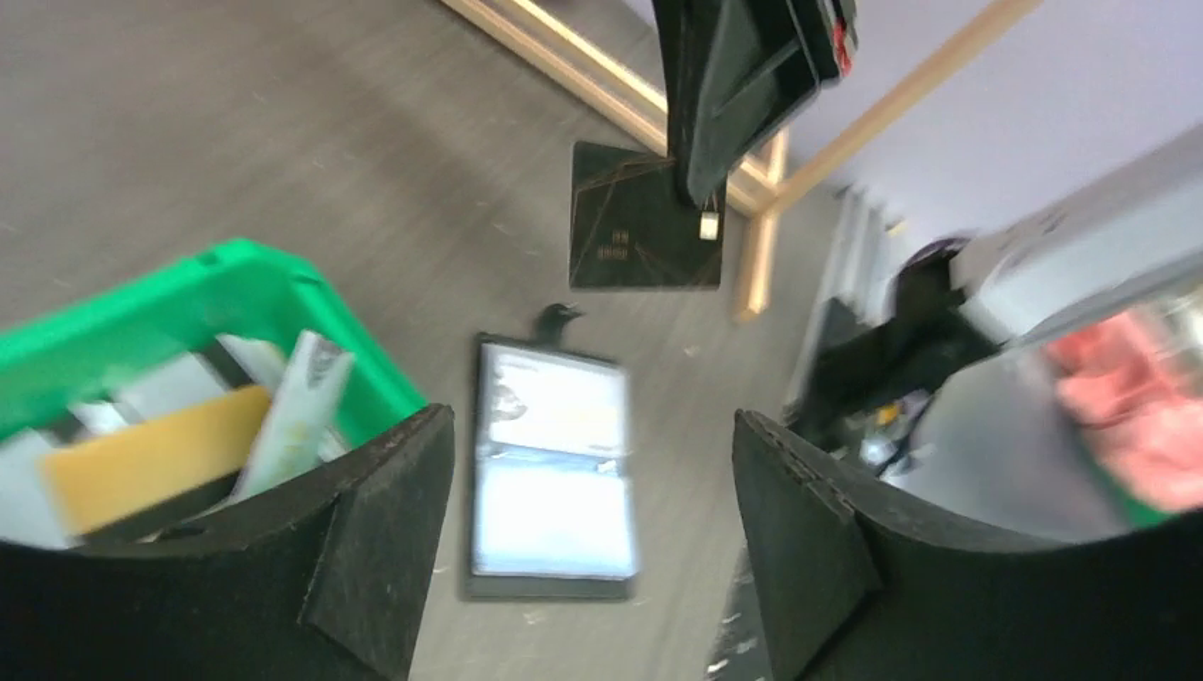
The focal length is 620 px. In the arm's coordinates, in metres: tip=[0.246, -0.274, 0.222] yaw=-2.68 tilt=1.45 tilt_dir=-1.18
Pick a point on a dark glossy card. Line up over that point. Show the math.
Dark glossy card: at (644, 237)
Spot straight below the gripper: (390, 574)
Offset right in the image ≈ 0.038 m
Offset up in the image ≈ 0.096 m
Image right, in the arm's axes = (cos(yaw), sin(yaw)) = (cos(-2.68), sin(-2.68)) = (-0.895, -0.445)
Image up, in the arm's axes = (-sin(yaw), cos(yaw)) = (0.445, -0.895)
Move = offset right * image right + offset up * image up = 0.038 * (-0.895, -0.445) + 0.096 * (0.445, -0.895) = (0.009, -0.103) m
New position = tip + move = (0.246, -0.274) + (0.009, -0.103) = (0.255, -0.377) m
Distance to move = sqrt(0.009^2 + (-0.103)^2) = 0.103 m
Lined up to begin with (within 0.02 m)? 0.103 >= 0.02, so no
